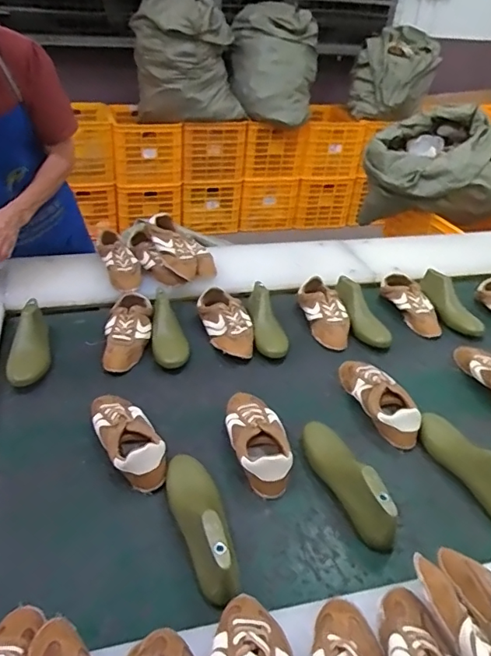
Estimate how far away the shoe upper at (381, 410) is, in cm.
105.3
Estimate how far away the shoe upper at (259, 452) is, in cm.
93.3
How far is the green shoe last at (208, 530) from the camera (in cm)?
77.4
